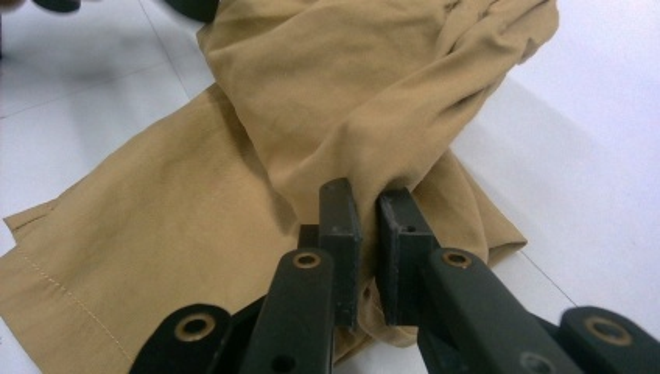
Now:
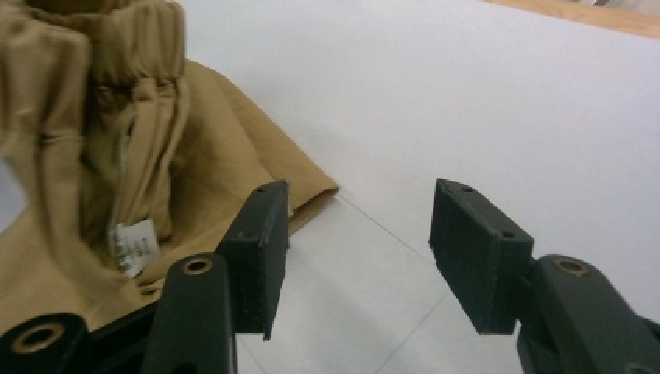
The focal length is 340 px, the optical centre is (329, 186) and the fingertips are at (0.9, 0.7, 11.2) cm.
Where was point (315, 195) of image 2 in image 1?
[496, 245]
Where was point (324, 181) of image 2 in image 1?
[510, 234]
